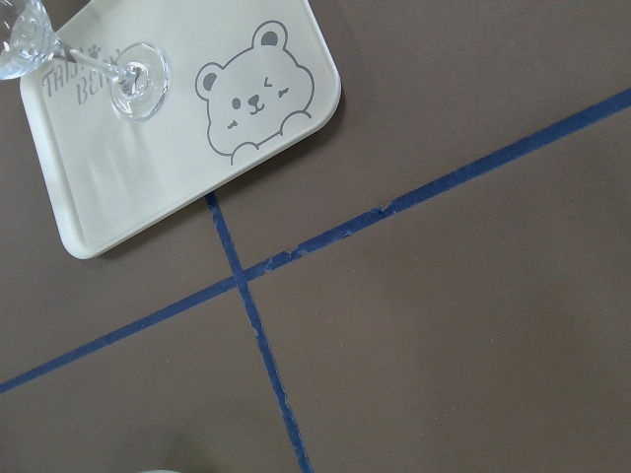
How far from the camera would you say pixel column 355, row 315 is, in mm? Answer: approximately 331 mm
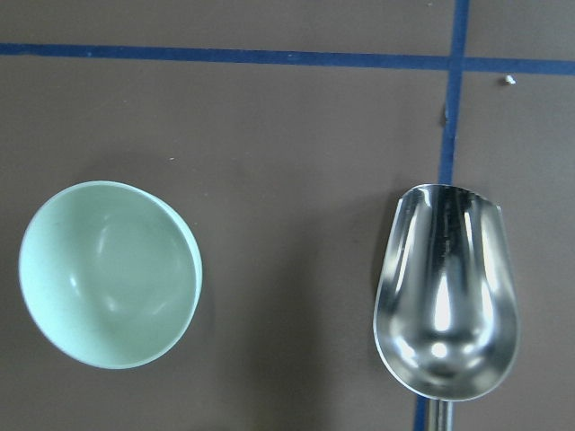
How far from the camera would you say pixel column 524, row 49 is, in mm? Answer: approximately 298 mm
